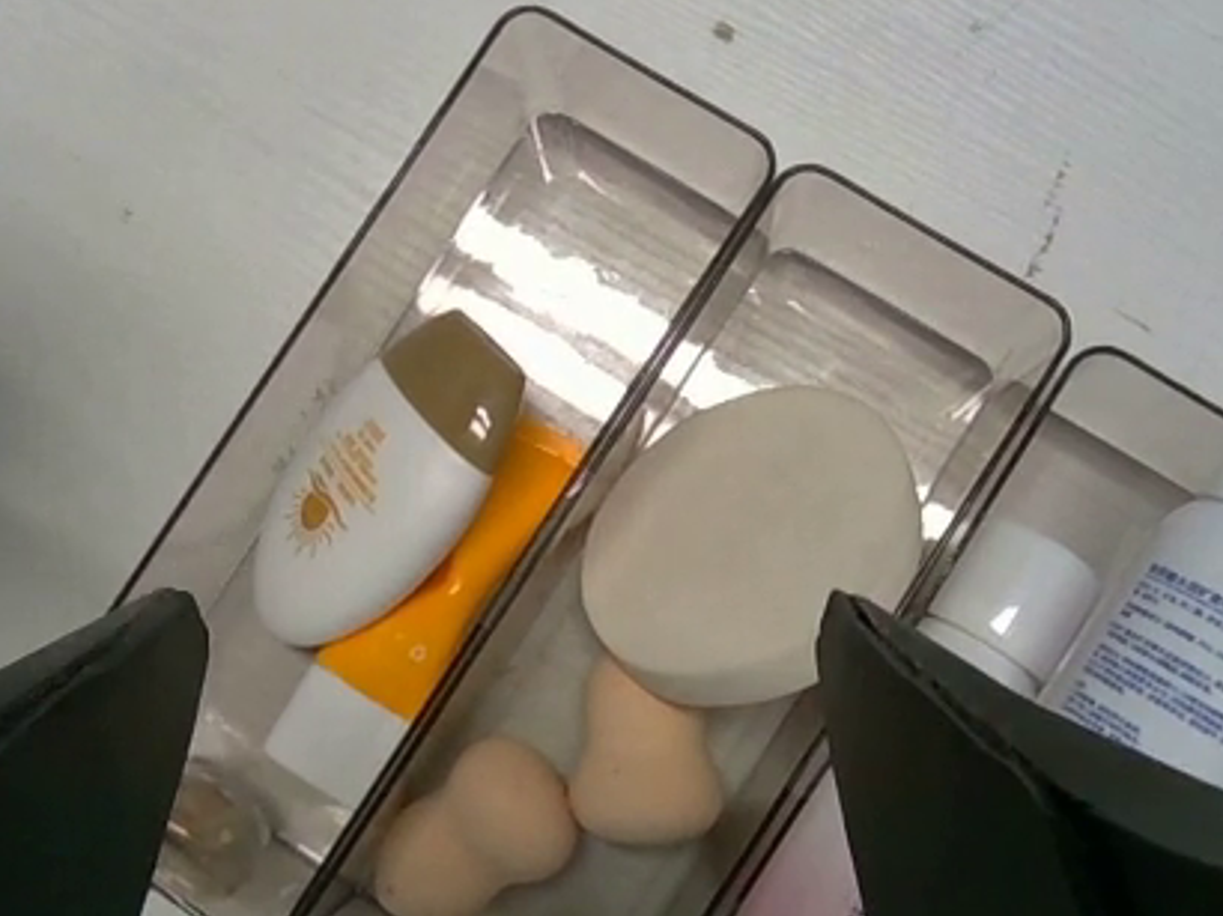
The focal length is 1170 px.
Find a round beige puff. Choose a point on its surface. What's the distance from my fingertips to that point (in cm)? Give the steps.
Where the fingertips would meet: at (509, 622), depth ≈ 14.9 cm
Round beige puff: at (648, 789), depth ≈ 28.7 cm
Forward = object depth - fingertip depth = 28.7 - 14.9 = 13.8 cm
Right of the fingertips ≈ 2.8 cm
Down from the fingertips ≈ 5.6 cm
Distance = sqrt(forward^2 + right^2 + down^2) = sqrt(13.8^2 + 2.8^2 + 5.6^2) = 15.2 cm
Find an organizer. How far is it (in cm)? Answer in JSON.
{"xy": [621, 234], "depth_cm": 33.9}
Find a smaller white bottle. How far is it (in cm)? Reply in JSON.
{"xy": [1218, 637], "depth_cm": 23.0}
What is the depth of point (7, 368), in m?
0.35
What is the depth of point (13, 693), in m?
0.11
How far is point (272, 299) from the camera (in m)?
0.35
